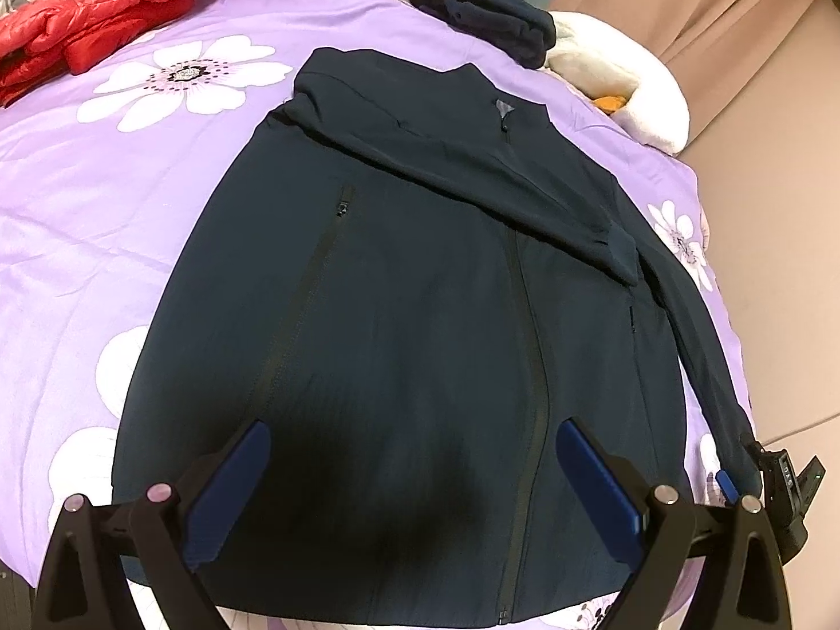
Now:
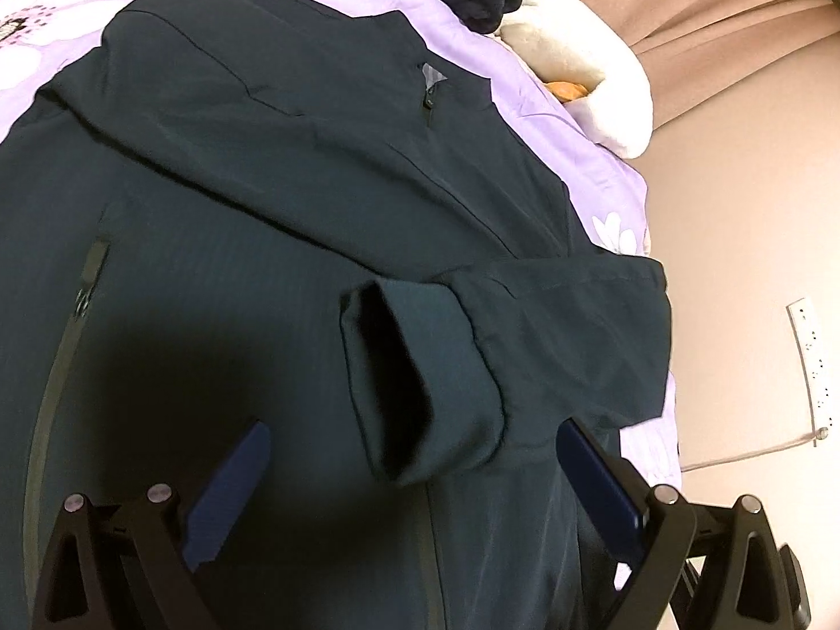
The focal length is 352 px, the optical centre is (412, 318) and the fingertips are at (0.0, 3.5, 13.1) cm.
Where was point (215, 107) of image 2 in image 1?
[384, 132]
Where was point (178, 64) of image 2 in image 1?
[356, 107]
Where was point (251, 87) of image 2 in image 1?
[400, 121]
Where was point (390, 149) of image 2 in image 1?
[488, 155]
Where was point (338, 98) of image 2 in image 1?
[449, 127]
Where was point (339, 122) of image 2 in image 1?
[455, 141]
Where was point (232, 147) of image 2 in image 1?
[402, 152]
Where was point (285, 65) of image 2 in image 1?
[413, 108]
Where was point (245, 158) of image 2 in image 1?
[411, 158]
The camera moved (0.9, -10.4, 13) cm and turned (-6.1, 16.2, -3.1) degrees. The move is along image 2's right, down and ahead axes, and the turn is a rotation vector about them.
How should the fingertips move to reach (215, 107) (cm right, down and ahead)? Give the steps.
Match in image 1: (384, 132)
Lens distortion: too large to triangulate
Estimated depth ≈ 14.6 cm
Right of the camera ≈ -11.0 cm
Down from the camera ≈ -11.7 cm
Offset = (right, down, depth) - fingertips = (-11.0, -11.7, 14.6) - (0.0, 3.5, 13.1) = (-11.0, -15.2, 1.5) cm
Between the fingers? no
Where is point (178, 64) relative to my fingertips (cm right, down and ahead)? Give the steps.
Match in image 1: (356, 107)
Lens distortion: too large to triangulate
Estimated depth ≈ 12.3 cm
Right of the camera ≈ -13.0 cm
Down from the camera ≈ -14.1 cm
Offset = (right, down, depth) - fingertips = (-13.0, -14.1, 12.3) - (0.0, 3.5, 13.1) = (-13.0, -17.6, -0.8) cm
Between the fingers? no
